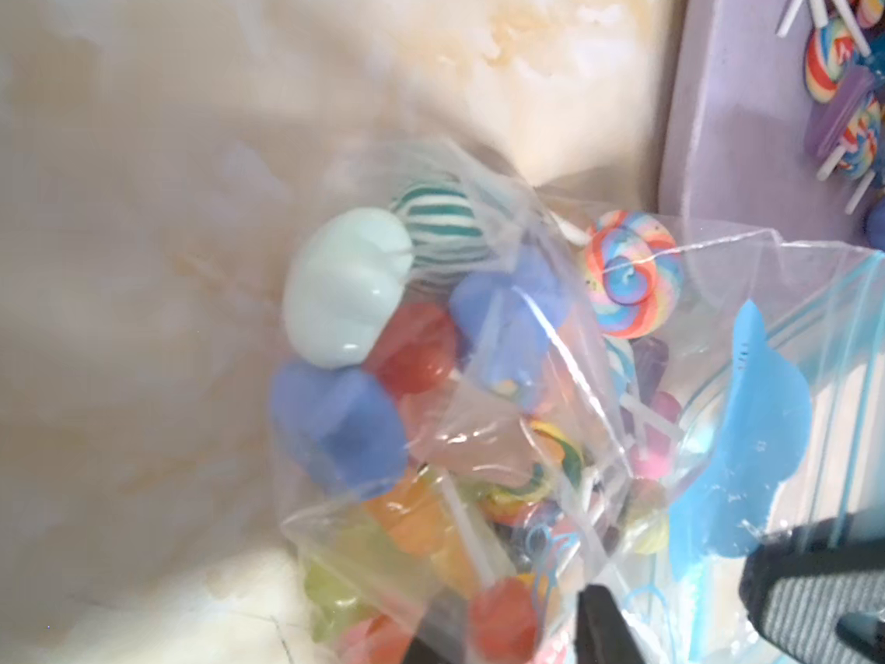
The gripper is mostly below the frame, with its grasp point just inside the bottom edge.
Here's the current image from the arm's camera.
I need to line up with the lavender tray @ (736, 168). How far sideways? Reply in plain English.
0.065 m to the right, approximately.

How much more must the gripper move forward for its fingers to be level with the lavender tray? Reply in plain English.
Estimated 0.095 m.

For the hand to aim right at the lavender tray, up or down according to its camera? Reply in plain English.
Move up in the image.

